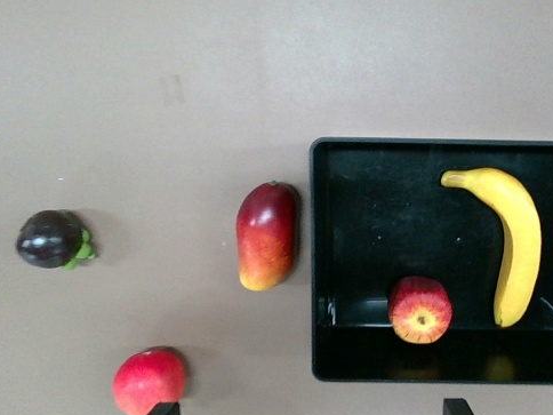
<question>Report the depth value at the red apple at (152, 377).</question>
<answer>Depth: 0.499 metres.</answer>
<question>teleop here, will the fruit at (419, 303) fit between the pads at 0.03 metres open? Answer yes or no.</question>
<answer>no</answer>
<question>the depth at the banana?</question>
<answer>Maybe 0.449 metres.</answer>
<question>Determine the distance from the red apple at (152, 377) to the box at (386, 221).</question>
<answer>0.319 metres or so.</answer>
<question>The box is how far from the camera?</question>
<answer>The box sits about 0.498 metres away.</answer>
